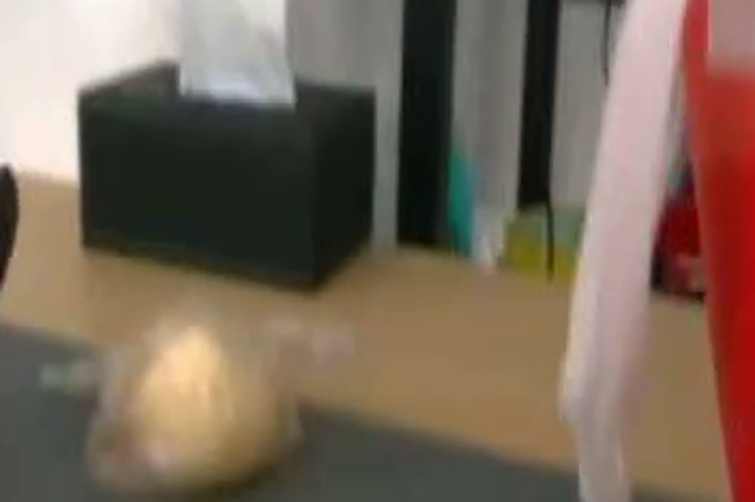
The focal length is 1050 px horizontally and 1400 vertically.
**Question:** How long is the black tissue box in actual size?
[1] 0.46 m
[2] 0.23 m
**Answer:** [2]

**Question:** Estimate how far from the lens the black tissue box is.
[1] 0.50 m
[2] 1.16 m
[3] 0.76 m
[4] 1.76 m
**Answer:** [3]

